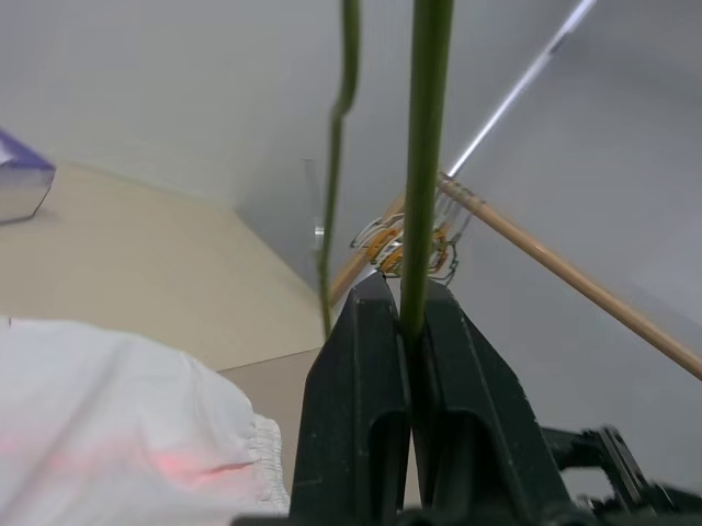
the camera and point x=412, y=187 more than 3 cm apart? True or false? true
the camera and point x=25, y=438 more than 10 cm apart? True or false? true
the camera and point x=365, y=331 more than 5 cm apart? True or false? true
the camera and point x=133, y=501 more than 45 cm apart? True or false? false
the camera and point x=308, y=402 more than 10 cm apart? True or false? false
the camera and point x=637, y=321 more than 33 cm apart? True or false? true
